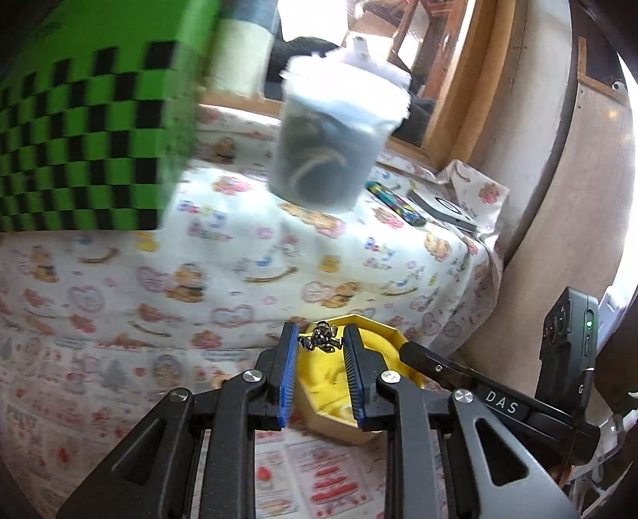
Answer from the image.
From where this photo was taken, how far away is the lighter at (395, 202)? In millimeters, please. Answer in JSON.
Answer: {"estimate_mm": 231}
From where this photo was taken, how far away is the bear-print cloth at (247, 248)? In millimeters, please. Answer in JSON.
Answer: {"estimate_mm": 155}
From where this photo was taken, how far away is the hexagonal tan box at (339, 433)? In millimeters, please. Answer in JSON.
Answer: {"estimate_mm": 162}
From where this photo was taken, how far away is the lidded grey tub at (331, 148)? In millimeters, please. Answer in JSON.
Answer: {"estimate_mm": 146}
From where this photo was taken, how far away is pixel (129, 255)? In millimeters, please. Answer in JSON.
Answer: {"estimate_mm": 125}
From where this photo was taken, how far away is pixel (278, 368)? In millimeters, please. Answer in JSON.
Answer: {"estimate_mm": 82}
